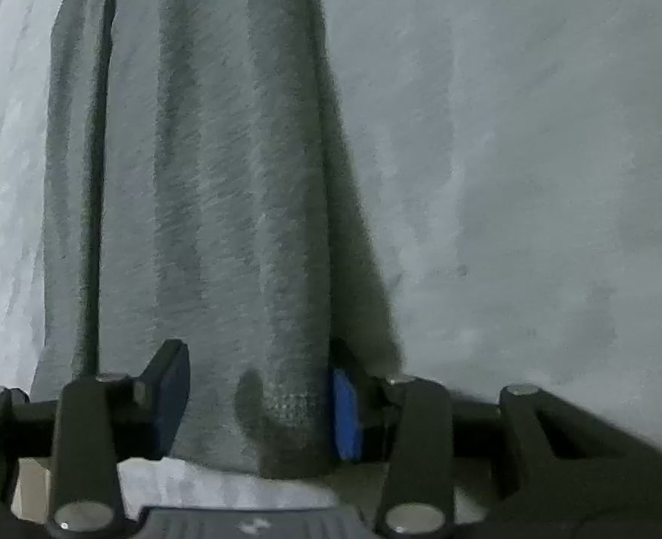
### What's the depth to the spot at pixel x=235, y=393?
15.1 cm

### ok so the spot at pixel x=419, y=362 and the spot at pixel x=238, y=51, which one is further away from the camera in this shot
the spot at pixel x=238, y=51

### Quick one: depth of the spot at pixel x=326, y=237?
15.3 cm

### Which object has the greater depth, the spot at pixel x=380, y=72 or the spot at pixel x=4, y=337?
the spot at pixel x=4, y=337

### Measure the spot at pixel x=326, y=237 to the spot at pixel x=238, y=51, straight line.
8.1 cm

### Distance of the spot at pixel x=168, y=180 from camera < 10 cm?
no

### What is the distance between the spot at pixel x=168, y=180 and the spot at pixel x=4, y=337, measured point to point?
35.3 cm

